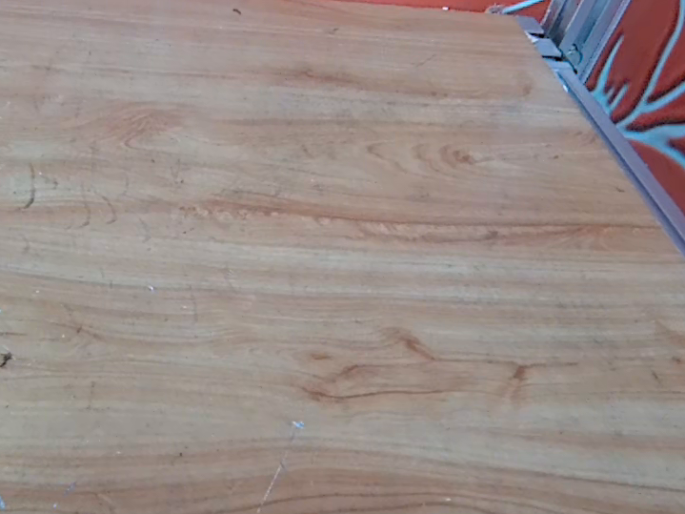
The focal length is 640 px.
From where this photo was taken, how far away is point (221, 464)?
Approximately 0.192 meters.

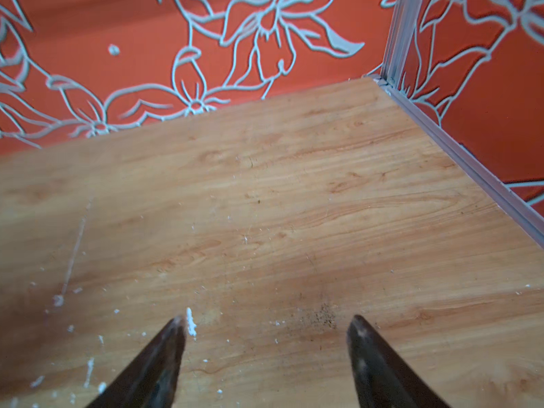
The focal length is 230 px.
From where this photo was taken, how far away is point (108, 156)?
Approximately 0.446 meters.

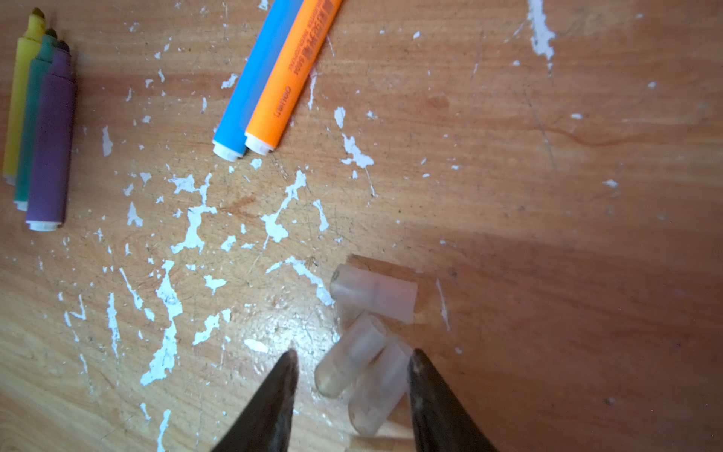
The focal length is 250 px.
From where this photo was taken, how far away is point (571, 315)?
Approximately 0.096 meters.

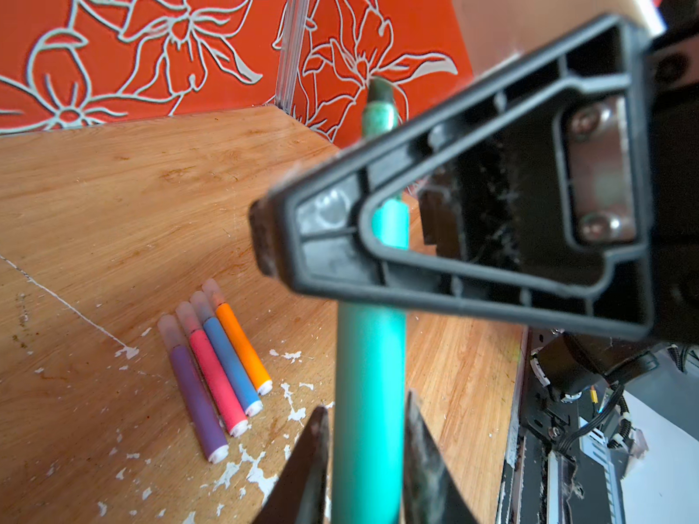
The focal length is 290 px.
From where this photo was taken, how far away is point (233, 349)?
Approximately 0.292 meters.

